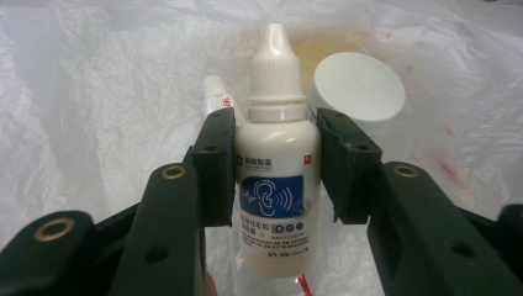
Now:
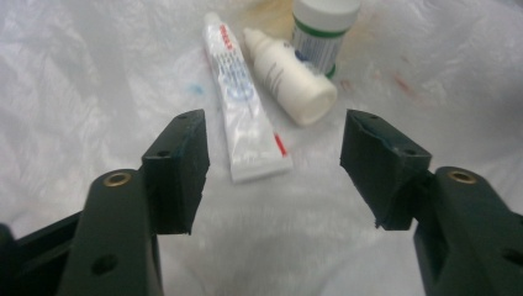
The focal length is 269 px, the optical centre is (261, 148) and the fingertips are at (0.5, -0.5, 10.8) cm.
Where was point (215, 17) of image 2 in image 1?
[218, 87]
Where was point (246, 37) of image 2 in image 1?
[253, 114]
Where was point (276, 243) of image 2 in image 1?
out of view
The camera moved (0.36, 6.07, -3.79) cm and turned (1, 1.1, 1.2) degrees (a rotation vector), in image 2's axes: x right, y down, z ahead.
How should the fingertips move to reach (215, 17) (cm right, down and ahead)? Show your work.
In image 1: (218, 87)
Lens distortion: small
Corrected for the turn = (218, 87) rotated by (-1, -1.1, -1.2) degrees = (212, 93)
Shift in y = 93 - 17 = 76 px
Pixels from centre = 93 - 148 = -55 px
Depth = (focal length * move down - pixels from centre * move ahead) / shift = (269 * 6.07 - (-55) * (-3.79)) / 76 = (1632.83 - 208.45) / 76 = 1424.38 / 76 = 18.7 cm
Right of the camera = (x - centre x) * depth / focal length = (215 - 261) * 18.7 / 269 = -3.2 cm
Down from the camera = (y - centre y) * depth / focal length = (17 - 148) * 18.7 / 269 = -9.1 cm
From the fingertips = (right, down, depth) - fingertips = (-3.2, -9.1, 18.7) - (0.5, -0.5, 10.8) = (-3.7, -8.6, 7.9) cm
Would the fingertips close on that exact spot? no
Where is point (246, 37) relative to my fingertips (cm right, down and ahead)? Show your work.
In image 1: (253, 114)
Lens distortion: small
Corrected for the turn = (253, 114) rotated by (-1, -1.1, -1.2) degrees = (247, 119)
Shift in y = 119 - 37 = 82 px
Pixels from centre = 119 - 148 = -29 px
Depth = (focal length * move down - pixels from centre * move ahead) / shift = (269 * 6.07 - (-29) * (-3.79)) / 82 = (1632.83 - 109.91) / 82 = 1522.92 / 82 = 18.6 cm
Right of the camera = (x - centre x) * depth / focal length = (246 - 261) * 18.6 / 269 = -1.0 cm
Down from the camera = (y - centre y) * depth / focal length = (37 - 148) * 18.6 / 269 = -7.7 cm
From the fingertips = (right, down, depth) - fingertips = (-1.0, -7.7, 18.6) - (0.5, -0.5, 10.8) = (-1.5, -7.2, 7.8) cm
Would the fingertips close on that exact spot? no
